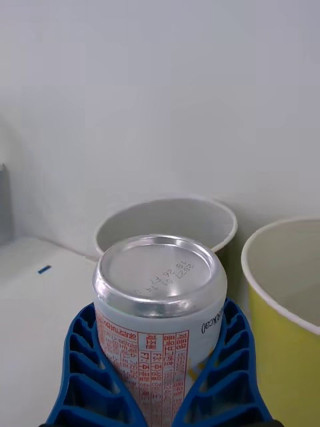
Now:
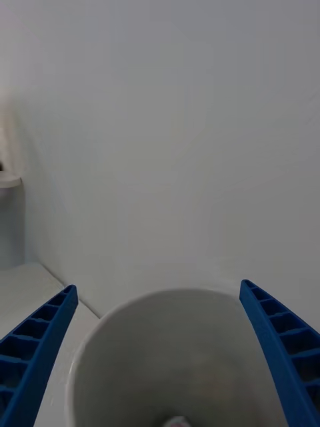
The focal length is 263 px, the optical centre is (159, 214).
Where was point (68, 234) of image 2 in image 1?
[58, 200]
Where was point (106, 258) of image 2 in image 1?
[94, 208]
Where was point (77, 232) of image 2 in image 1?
[66, 195]
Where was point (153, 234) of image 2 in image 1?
[127, 176]
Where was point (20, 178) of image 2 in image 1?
[3, 164]
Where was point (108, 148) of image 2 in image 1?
[84, 120]
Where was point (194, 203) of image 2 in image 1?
[151, 145]
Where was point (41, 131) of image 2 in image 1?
[21, 117]
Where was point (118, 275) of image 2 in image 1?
[105, 218]
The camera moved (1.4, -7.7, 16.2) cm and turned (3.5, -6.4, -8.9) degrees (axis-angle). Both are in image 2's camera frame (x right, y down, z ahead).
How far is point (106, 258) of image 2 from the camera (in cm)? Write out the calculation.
Match in image 1: (94, 208)
Lens distortion: small
Without the rotation = (94, 208) rotated by (-3.5, 6.4, 8.9) degrees = (125, 216)
Shift in y = 216 − 258 = -42 px
Pixels from centre = 216 − 214 = 2 px
Depth = (focal length × move down − pixels from centre × move ahead) ÷ shift = (263 × (-7.7) − 2 × 16.2) ÷ (-42) = (-2025.1 − 32.4) ÷ (-42) = -2057.5 ÷ (-42) = 49.0 cm
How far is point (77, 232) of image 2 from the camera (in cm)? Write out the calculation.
Match in image 1: (66, 195)
Lens distortion: small
Without the rotation = (66, 195) rotated by (-3.5, 6.4, 8.9) degrees = (101, 200)
Shift in y = 200 − 232 = -32 px
Pixels from centre = 200 − 214 = -14 px
Depth = (focal length × move down − pixels from centre × move ahead) ÷ shift = (263 × (-7.7) − (-14) × 16.2) ÷ (-32) = (-2025.1 − (-226.8)) ÷ (-32) = -1798.3 ÷ (-32) = 56.2 cm
